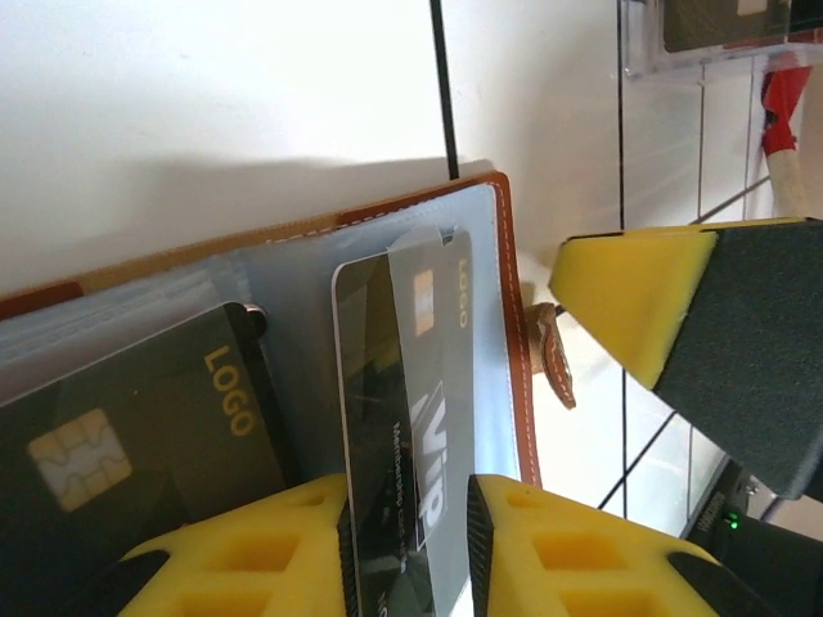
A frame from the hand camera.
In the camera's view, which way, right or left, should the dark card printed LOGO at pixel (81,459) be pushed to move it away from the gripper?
left
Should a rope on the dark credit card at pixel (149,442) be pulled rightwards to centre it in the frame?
yes
